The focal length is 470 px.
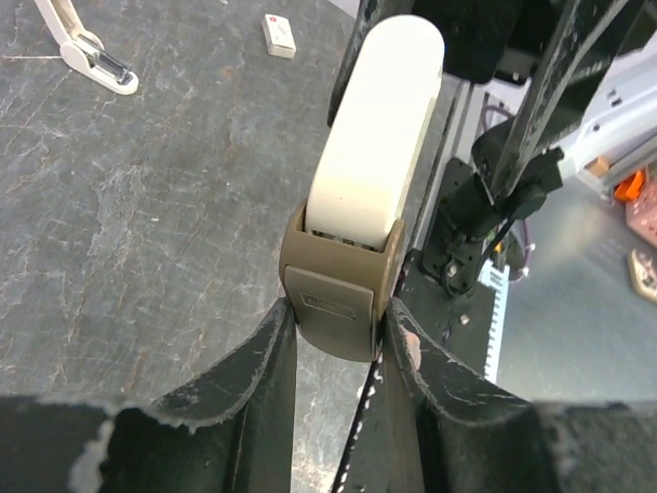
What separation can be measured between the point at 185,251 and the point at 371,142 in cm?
31.1

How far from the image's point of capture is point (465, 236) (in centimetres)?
52.5

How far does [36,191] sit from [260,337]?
0.340m

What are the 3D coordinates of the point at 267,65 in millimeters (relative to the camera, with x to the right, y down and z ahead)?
(-72, -213, 554)

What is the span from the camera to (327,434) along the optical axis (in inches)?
14.56

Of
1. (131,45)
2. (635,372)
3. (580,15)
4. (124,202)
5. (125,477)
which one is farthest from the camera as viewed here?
(635,372)

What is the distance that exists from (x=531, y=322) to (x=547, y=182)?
17.6 cm

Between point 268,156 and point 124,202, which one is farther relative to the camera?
point 268,156

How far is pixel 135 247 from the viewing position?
0.380 m

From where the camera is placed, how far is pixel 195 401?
0.072 m

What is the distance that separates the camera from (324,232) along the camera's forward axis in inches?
4.74

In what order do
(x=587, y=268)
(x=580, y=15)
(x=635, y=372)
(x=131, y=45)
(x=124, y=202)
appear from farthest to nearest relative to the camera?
(x=587, y=268)
(x=635, y=372)
(x=131, y=45)
(x=124, y=202)
(x=580, y=15)

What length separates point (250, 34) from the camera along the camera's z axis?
0.570 metres

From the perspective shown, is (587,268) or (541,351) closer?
(541,351)

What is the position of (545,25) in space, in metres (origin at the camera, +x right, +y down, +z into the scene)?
(0.083, -0.085, 0.176)

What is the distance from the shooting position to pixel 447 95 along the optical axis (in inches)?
27.45

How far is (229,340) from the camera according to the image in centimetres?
37.5

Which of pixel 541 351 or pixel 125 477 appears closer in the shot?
pixel 125 477

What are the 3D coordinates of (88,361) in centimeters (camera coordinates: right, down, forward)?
(-16.5, 7.9, 32.6)

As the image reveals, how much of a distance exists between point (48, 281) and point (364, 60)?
1.021 ft

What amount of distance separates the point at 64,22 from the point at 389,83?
41.1cm

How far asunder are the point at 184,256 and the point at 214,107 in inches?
7.03

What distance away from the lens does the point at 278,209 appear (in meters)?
0.458
